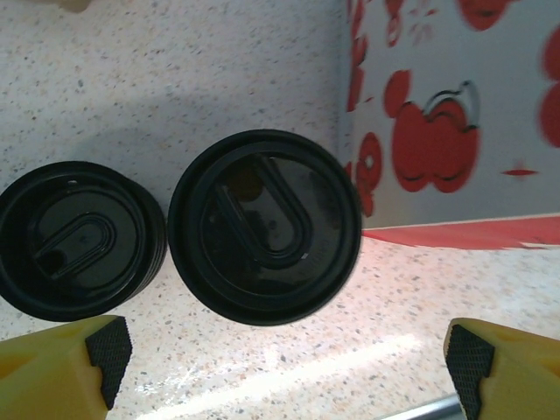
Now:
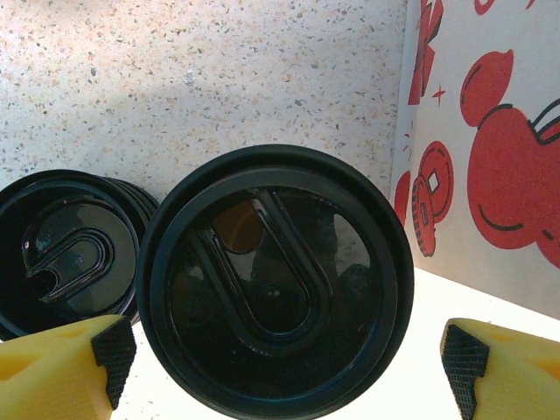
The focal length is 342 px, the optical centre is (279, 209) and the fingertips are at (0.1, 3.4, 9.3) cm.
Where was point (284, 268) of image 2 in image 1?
[279, 208]
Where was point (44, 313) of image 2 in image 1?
[53, 289]
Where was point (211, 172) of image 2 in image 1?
[223, 147]
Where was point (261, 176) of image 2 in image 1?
[261, 146]
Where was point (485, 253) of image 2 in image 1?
[404, 199]
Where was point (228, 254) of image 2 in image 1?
[239, 202]
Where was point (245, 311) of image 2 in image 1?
[253, 239]
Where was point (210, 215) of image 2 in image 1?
[226, 175]
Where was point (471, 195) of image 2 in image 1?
[394, 164]
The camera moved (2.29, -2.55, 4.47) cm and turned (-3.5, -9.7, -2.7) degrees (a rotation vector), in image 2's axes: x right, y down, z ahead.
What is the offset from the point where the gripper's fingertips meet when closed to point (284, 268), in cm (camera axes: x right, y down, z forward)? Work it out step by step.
Match in image 1: (279, 208)
Lens distortion: small
With the camera's turn undone = (279, 208) rotated by (3.5, 9.7, 2.7) degrees = (338, 188)
Parallax in y = 188 - 268 = -80 px
Pixels from centre = 188 - 209 = -21 px
Depth = (focal length × move down - pixels from centre × move ahead) / parallax = (342 × (-2.55) - (-21) × 4.47) / (-80) = (-872.1 - (-93.87)) / (-80) = -778.23 / (-80) = 9.7 cm
Right of the camera = (x - centre x) × depth / focal length = (284 - 279) × 9.7 / 342 = 0.1 cm
Down from the camera = (y - centre y) × depth / focal length = (268 - 209) × 9.7 / 342 = 1.7 cm
Offset = (right, down, depth) - fingertips = (0.1, 1.7, 9.7) - (0.1, 3.4, 9.3) = (0.0, -1.7, 0.4) cm
Would the fingertips close on that exact spot? maybe
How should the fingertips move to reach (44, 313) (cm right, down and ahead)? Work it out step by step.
Match in image 1: (53, 289)
Lens distortion: small
With the camera's turn undone = (53, 289) rotated by (3.5, 9.7, 2.7) degrees = (128, 253)
Parallax in x = 128 - 44 = 84 px
Pixels from centre = 128 - 279 = -151 px
Depth = (focal length × move right - pixels from centre × move ahead) / parallax = (342 × 2.29 - (-151) × 4.47) / 84 = (783.18 - (-674.97)) / 84 = 1458.15 / 84 = 17.4 cm
Right of the camera ≈ -12.2 cm
Down from the camera ≈ 5.4 cm
Offset = (right, down, depth) - fingertips = (-12.2, 5.4, 17.4) - (0.1, 3.4, 9.3) = (-12.3, 2.0, 8.1) cm
Would the fingertips close on that exact spot? no
